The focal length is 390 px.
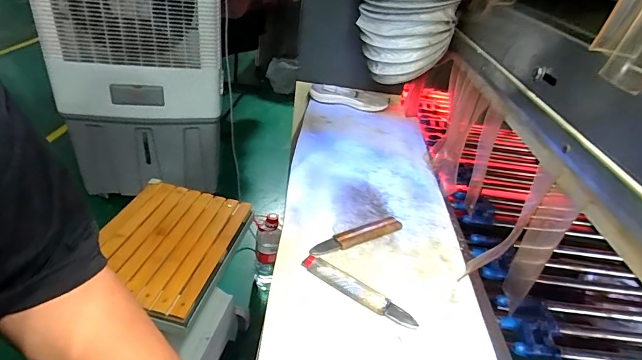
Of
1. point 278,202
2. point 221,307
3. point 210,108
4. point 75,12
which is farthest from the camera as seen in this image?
point 278,202

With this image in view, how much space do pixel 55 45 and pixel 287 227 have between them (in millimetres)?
1188

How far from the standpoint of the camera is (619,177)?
14.09 inches

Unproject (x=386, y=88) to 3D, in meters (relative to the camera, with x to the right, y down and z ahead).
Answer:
(0.190, -0.267, 1.147)

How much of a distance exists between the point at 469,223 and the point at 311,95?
0.550 m

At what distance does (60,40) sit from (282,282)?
1.265 meters

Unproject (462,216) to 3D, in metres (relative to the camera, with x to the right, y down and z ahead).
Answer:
(0.282, 0.072, 0.784)

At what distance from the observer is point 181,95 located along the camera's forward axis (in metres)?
1.485

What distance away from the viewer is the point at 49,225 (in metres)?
0.327

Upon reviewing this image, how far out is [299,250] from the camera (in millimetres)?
569

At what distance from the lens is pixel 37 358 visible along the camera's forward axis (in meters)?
0.334

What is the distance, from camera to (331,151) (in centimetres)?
85.2

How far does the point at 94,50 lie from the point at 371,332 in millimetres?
1353

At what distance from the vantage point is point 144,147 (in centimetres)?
157.5

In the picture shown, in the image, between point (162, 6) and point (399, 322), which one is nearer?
point (399, 322)

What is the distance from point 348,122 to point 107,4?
3.016ft

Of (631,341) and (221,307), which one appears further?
(221,307)

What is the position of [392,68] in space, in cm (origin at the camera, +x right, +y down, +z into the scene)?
(16.4, -25.6, 90.2)

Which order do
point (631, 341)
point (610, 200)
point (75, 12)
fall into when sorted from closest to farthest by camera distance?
point (610, 200) < point (631, 341) < point (75, 12)

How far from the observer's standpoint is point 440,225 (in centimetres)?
66.5

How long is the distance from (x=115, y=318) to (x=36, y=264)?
0.256 feet

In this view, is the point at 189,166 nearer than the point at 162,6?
No

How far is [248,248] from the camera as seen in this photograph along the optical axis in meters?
1.596
